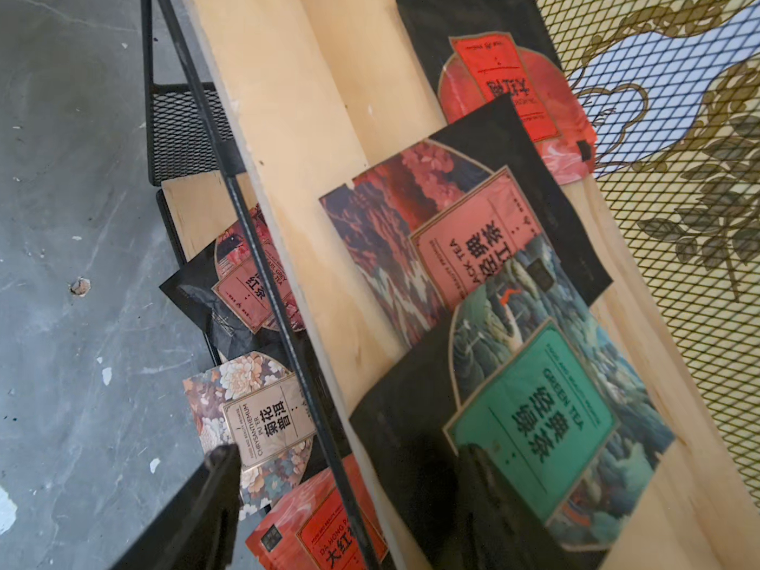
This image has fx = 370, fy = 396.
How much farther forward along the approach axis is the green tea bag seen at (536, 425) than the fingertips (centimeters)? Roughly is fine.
1
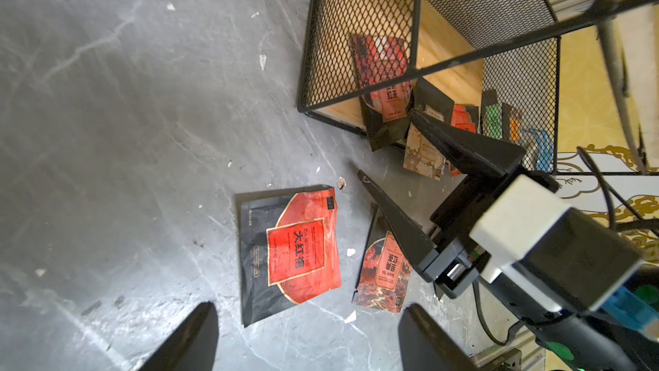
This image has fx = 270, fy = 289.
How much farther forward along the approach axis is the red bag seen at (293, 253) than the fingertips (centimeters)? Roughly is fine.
9
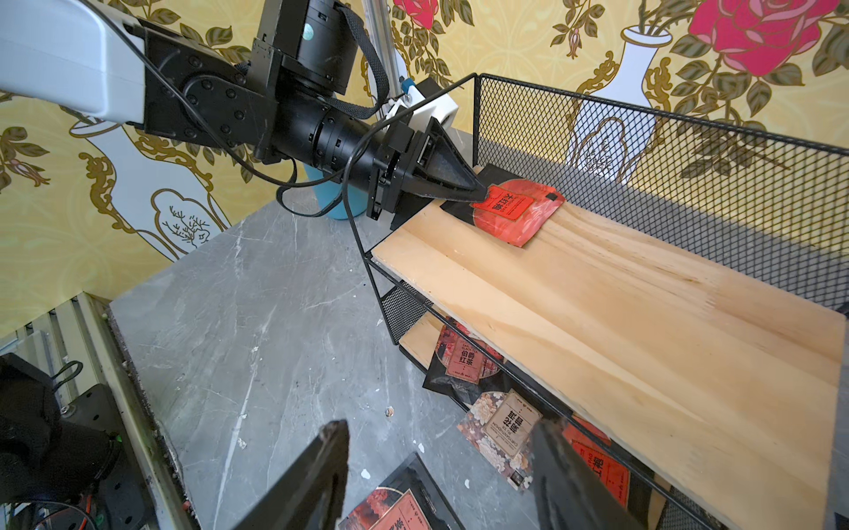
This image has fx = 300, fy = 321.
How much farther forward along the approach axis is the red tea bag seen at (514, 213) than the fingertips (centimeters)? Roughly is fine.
19
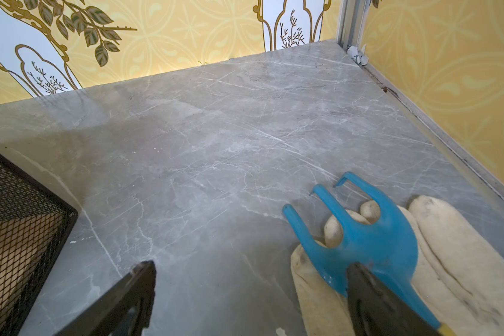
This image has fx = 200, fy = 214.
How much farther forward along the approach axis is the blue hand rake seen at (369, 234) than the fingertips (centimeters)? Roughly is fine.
4
